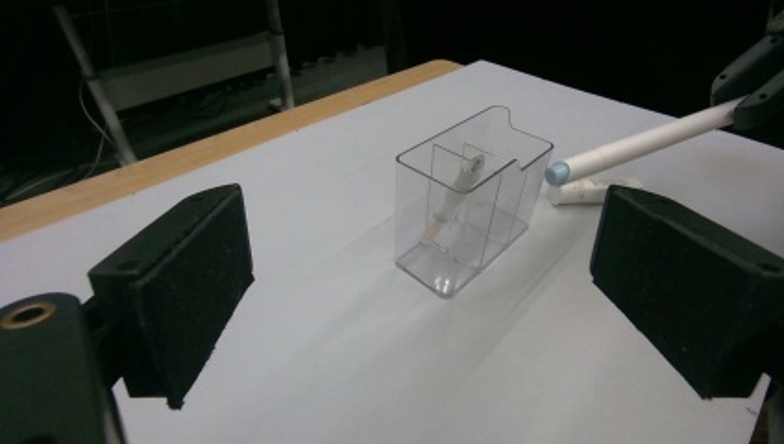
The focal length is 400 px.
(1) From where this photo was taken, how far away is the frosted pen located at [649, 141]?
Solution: It's about 0.209 metres away.
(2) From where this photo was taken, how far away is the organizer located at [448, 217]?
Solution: It's about 0.264 metres away.
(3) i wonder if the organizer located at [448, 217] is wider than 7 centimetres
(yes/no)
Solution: Yes.
